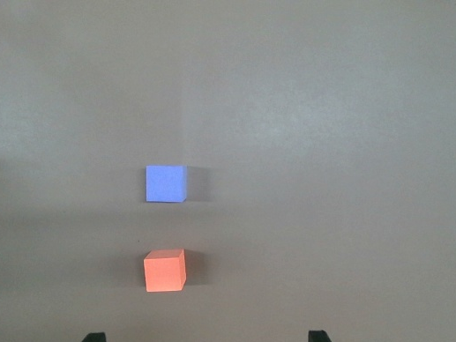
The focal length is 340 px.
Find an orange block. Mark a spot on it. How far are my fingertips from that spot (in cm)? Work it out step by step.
Where the fingertips would meet: pixel (208, 337), depth ~ 16.4 cm
Orange block: pixel (164, 264), depth ~ 60.0 cm
Forward = object depth - fingertip depth = 60.0 - 16.4 = 43.6 cm
Right of the fingertips ~ -10.5 cm
Down from the fingertips ~ 3.2 cm
Distance = sqrt(forward**2 + right**2 + down**2) = sqrt(43.6**2 + (-10.5)**2 + 3.2**2) = 45.0 cm
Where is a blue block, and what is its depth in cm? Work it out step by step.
Pixel: (167, 181)
Edges: (146, 183), (186, 183)
Size in pixels = 186 - 146 = 40 px
Real size ~ 6.6 cm
Depth = focal length * real size / size in pixels = 340 * 6.6 / 40 = 56.1 cm
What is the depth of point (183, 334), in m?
0.680
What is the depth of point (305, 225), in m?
0.636
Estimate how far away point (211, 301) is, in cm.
66.6
